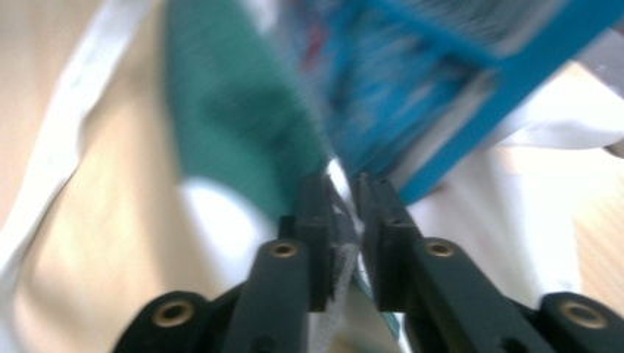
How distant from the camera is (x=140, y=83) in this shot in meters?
0.26

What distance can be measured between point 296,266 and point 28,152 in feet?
0.79

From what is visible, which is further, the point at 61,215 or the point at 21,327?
the point at 61,215

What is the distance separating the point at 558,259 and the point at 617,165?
149 mm

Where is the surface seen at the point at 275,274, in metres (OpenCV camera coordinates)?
(-0.007, 0.019, 0.061)

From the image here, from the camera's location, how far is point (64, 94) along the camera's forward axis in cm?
23.9

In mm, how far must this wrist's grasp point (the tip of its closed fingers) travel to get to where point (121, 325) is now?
146

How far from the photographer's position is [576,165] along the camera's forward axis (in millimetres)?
299

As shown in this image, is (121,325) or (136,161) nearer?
(121,325)

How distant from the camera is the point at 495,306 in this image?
5.2 cm

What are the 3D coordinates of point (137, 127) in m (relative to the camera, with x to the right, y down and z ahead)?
(-0.128, -0.036, 0.235)

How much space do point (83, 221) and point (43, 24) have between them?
7.74 inches

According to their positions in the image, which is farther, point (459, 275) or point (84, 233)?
point (84, 233)

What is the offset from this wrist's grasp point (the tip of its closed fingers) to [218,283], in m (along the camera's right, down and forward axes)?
(-0.064, 0.057, 0.078)

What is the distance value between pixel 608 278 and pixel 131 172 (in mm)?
355

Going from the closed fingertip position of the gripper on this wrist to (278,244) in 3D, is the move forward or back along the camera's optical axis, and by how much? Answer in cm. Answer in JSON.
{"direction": "back", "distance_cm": 4.3}

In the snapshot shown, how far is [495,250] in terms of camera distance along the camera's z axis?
0.746 ft

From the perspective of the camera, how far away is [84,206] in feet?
0.65

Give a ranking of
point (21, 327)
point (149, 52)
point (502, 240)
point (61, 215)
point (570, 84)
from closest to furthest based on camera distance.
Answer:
1. point (21, 327)
2. point (61, 215)
3. point (502, 240)
4. point (149, 52)
5. point (570, 84)

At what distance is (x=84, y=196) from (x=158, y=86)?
0.341 ft

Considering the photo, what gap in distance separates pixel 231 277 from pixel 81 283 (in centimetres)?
8.2

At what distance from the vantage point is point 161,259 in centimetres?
19.1

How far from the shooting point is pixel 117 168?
216 millimetres

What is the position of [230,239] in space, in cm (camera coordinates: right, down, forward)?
(-5.0, 3.9, 19.7)

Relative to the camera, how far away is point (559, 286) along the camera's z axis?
22.8cm

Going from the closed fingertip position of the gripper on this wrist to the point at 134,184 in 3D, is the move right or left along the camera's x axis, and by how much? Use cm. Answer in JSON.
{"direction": "left", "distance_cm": 12.7}

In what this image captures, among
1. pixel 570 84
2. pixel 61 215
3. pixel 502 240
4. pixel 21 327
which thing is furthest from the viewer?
pixel 570 84
